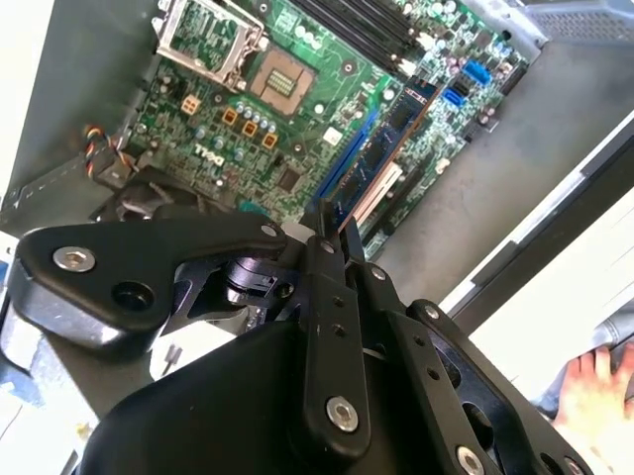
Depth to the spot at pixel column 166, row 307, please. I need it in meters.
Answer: That's 0.072 meters.
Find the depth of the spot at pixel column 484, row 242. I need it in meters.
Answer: That's 0.262 meters.
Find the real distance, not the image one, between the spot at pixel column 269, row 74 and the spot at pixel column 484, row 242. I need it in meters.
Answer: roughly 0.202 meters
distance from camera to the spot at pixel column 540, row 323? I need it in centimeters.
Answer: Roughly 45.6 centimeters.
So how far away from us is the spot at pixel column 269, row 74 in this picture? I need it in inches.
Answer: Around 11.9 inches.
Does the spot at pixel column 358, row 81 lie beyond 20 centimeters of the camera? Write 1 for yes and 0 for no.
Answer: 1
